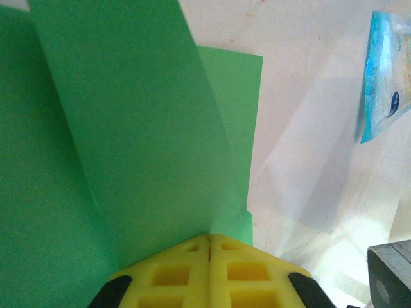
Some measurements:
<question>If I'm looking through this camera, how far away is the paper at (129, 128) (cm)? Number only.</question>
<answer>6</answer>
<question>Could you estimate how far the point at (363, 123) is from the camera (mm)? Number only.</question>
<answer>206</answer>
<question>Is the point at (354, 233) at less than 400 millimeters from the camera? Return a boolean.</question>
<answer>True</answer>
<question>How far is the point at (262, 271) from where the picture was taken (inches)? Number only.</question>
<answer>3</answer>
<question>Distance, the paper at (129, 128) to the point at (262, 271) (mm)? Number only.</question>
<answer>52</answer>
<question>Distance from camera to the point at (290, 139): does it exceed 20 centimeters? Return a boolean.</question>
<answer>False</answer>
